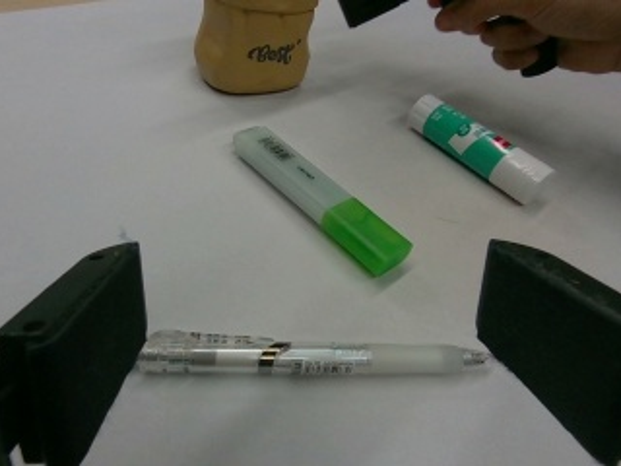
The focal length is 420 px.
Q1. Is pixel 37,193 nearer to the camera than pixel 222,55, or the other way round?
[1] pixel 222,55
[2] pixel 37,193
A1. [2]

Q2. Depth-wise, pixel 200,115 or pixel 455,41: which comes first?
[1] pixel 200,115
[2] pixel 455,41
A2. [1]

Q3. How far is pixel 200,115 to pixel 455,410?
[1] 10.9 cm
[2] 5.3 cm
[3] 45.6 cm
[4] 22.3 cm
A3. [4]

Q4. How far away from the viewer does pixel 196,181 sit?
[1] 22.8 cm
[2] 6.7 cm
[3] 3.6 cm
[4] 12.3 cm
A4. [1]

